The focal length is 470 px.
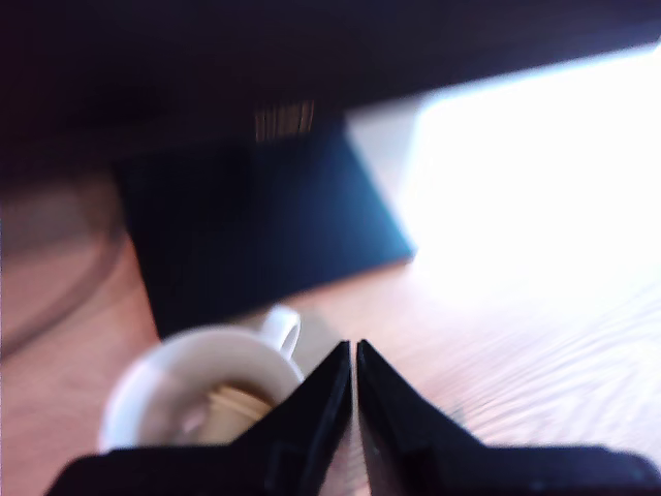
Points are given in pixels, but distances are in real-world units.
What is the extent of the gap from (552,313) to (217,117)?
262mm

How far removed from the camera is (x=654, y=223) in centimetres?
39.4

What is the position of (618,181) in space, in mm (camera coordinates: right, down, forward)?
(257, -60, 420)

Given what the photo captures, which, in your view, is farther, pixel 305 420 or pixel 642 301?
pixel 642 301

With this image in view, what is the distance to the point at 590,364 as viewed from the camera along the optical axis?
31.5cm

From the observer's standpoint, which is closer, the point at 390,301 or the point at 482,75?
the point at 482,75

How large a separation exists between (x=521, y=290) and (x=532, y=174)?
0.415ft

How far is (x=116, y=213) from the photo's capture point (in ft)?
1.15

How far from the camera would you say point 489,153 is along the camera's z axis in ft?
1.40

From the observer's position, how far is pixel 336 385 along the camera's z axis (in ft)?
0.34

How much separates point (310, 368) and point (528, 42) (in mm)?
231

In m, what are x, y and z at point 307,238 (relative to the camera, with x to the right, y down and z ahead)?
(-0.016, -0.007, 0.345)

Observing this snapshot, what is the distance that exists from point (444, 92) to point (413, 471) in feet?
0.81

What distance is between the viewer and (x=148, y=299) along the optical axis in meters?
0.31

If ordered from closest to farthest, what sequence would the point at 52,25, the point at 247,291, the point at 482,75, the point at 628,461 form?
the point at 628,461
the point at 52,25
the point at 482,75
the point at 247,291

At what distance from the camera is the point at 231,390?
24.6 cm

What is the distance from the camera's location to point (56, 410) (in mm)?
268

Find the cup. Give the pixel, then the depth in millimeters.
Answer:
(164, 377), 220 millimeters
